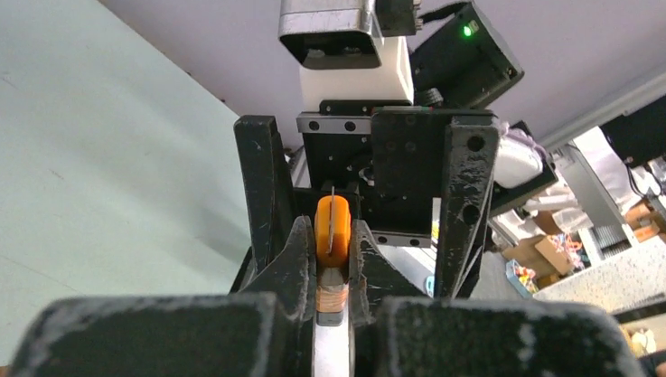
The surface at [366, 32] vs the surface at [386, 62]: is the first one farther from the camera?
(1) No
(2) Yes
1
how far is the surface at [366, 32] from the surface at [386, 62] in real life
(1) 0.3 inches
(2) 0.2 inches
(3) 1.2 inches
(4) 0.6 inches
3
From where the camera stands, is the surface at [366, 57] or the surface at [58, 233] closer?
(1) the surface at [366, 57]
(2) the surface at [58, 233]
1
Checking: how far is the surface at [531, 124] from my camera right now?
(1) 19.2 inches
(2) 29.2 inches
2
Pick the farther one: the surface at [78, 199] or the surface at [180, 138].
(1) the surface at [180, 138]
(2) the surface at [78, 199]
1
